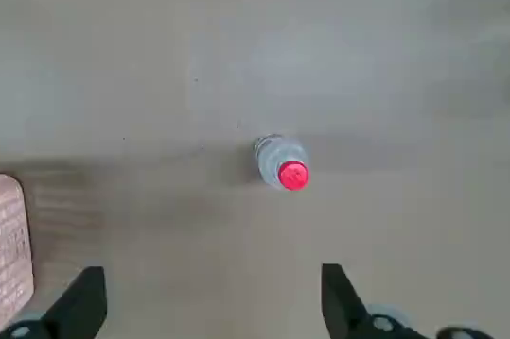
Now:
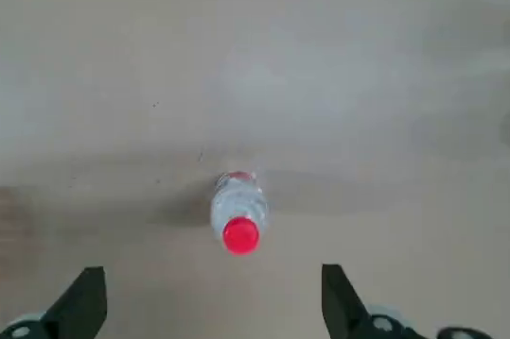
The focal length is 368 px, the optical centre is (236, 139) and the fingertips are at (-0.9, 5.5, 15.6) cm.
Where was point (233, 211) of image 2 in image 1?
[283, 157]
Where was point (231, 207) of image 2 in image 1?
[281, 154]
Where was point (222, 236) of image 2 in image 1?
[277, 177]
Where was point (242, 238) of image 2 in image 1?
[296, 176]
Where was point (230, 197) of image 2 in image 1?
[278, 147]
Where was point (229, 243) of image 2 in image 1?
[285, 181]
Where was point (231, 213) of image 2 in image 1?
[282, 159]
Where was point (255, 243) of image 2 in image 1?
[305, 181]
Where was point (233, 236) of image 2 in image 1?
[288, 175]
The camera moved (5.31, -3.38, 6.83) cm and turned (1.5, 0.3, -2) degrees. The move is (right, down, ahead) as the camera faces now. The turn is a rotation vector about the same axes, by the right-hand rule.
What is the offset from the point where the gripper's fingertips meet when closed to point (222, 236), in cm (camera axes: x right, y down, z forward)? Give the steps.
In image 1: (277, 177)
Lens distortion: small
Corrected for the turn = (277, 177) rotated by (-1.5, -0.3, 2) degrees = (274, 188)
Shift in x = 274 - 222 = 52 px
Pixels from centre = 274 - 236 = 38 px
Depth = (focal length * move right - pixels from centre * move ahead) / shift = (368 * 5.31 - 38 * 6.83) / 52 = (1954.08 - 259.54) / 52 = 1694.54 / 52 = 32.6 cm
Right of the camera = (x - centre x) * depth / focal length = (222 - 236) * 32.6 / 368 = -1.2 cm
Down from the camera = (y - centre y) * depth / focal length = (236 - 139) * 32.6 / 368 = 8.6 cm
From the fingertips = (right, down, depth) - fingertips = (-1.2, 8.6, 32.6) - (-0.9, 5.5, 15.6) = (-0.3, 3.1, 17.0) cm
Would closing now pinch that exact spot? no
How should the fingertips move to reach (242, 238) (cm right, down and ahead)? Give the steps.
In image 1: (296, 176)
Lens distortion: small
Corrected for the turn = (296, 176) rotated by (-1.5, -0.3, 2) degrees = (293, 188)
Shift in x = 293 - 242 = 51 px
Pixels from centre = 293 - 236 = 57 px
Depth = (focal length * move right - pixels from centre * move ahead) / shift = (368 * 5.31 - 57 * 6.83) / 51 = (1954.08 - 389.31) / 51 = 1564.77 / 51 = 30.7 cm
Right of the camera = (x - centre x) * depth / focal length = (242 - 236) * 30.7 / 368 = 0.5 cm
Down from the camera = (y - centre y) * depth / focal length = (238 - 139) * 30.7 / 368 = 8.3 cm
From the fingertips = (right, down, depth) - fingertips = (0.5, 8.3, 30.7) - (-0.9, 5.5, 15.6) = (1.4, 2.8, 15.1) cm
Would closing now pinch that exact spot? no
